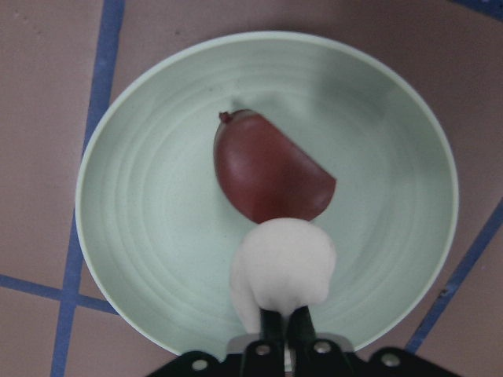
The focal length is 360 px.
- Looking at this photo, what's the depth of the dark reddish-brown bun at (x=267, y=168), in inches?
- Around 6.4 in
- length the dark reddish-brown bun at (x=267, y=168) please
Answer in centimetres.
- Around 6.2 cm
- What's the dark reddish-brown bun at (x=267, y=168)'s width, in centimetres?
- Around 4.1 cm
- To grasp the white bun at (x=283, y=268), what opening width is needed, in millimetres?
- Around 54 mm
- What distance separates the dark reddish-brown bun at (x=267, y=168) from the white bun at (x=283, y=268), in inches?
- Around 1.7 in
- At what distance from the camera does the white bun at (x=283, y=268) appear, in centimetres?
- Around 15.5 cm
